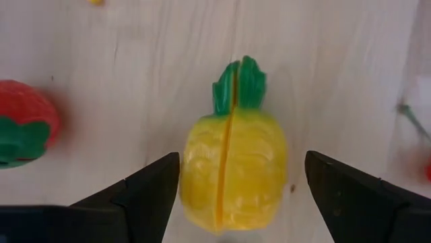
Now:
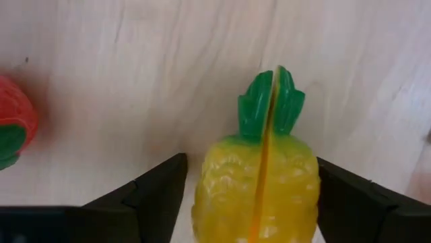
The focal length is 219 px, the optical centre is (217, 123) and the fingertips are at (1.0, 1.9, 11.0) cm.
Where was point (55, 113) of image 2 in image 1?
[74, 118]
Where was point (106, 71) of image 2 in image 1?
[109, 82]
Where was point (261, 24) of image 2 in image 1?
[228, 27]
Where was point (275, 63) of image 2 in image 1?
[243, 54]
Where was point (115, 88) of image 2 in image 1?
[117, 93]
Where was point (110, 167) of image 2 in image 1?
[117, 158]
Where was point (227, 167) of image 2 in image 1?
[201, 136]
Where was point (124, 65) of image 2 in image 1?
[122, 76]
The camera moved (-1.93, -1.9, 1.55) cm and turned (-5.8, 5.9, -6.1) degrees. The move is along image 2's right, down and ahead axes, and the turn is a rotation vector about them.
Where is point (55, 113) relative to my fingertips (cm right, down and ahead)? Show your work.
Same point in image 1: (74, 118)
Lens distortion: small
Without the rotation = (74, 118) rotated by (5.8, -5.9, 6.1) degrees = (40, 77)
Disparity in y = 77 - 113 = -36 px
Pixels from centre = 77 - 123 = -46 px
Depth = (focal length * move down - pixels from centre * move ahead) / disparity = (219 * (-1.9) - (-46) * 1.55) / (-36) = (-416.1 - (-71.3)) / (-36) = -344.8 / (-36) = 9.6 cm
Right of the camera = (x - centre x) * depth / focal length = (55 - 217) * 9.6 / 219 = -7.1 cm
Down from the camera = (y - centre y) * depth / focal length = (113 - 123) * 9.6 / 219 = -0.4 cm
Offset = (right, down, depth) - fingertips = (-7.1, -0.4, 9.6) - (1.0, 1.9, 11.0) = (-8.1, -2.3, -1.4) cm
If I closed now, would that point be between the fingertips? no
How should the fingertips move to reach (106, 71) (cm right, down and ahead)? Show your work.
Same point in image 1: (109, 82)
Lens distortion: small
Without the rotation = (109, 82) rotated by (5.8, -5.9, 6.1) degrees = (83, 42)
Disparity in y = 42 - 71 = -29 px
Pixels from centre = 42 - 123 = -81 px
Depth = (focal length * move down - pixels from centre * move ahead) / disparity = (219 * (-1.9) - (-81) * 1.55) / (-29) = (-416.1 - (-125.55)) / (-29) = -290.55 / (-29) = 10.0 cm
Right of the camera = (x - centre x) * depth / focal length = (106 - 217) * 10.0 / 219 = -5.1 cm
Down from the camera = (y - centre y) * depth / focal length = (71 - 123) * 10.0 / 219 = -2.4 cm
Offset = (right, down, depth) - fingertips = (-5.1, -2.4, 10.0) - (1.0, 1.9, 11.0) = (-6.1, -4.3, -1.0) cm
If I closed now, would that point be between the fingertips? no
